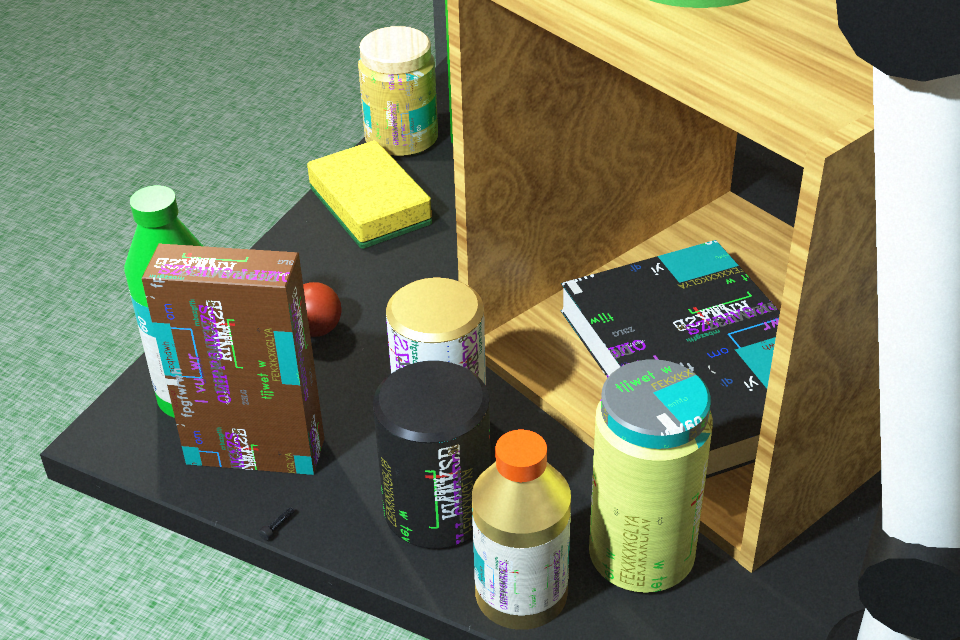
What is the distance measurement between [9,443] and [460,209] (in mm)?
1397

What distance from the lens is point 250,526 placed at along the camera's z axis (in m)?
0.920

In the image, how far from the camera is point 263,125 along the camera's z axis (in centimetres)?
279.9

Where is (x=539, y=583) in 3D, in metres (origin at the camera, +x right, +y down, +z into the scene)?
(0.036, 0.161, 0.824)

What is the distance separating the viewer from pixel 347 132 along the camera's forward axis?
9.097ft

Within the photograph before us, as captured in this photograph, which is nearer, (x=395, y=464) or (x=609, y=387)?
(x=609, y=387)

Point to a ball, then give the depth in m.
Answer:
(321, 308), 1.038 m

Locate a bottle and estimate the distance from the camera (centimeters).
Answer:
[521, 534], 79.1 centimeters

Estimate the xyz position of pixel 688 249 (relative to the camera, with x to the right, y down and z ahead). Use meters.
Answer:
(0.167, -0.056, 1.076)

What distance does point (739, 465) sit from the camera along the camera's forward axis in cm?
93.7

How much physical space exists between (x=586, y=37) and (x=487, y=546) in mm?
306

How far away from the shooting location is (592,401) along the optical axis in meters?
0.989

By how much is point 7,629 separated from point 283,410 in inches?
44.57

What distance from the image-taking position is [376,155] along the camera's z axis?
120.5cm

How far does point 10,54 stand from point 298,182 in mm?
875

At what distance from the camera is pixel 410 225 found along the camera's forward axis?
1.164m

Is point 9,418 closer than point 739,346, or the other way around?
point 739,346

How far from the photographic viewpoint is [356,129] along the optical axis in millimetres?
2781

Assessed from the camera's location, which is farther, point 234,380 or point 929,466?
point 234,380
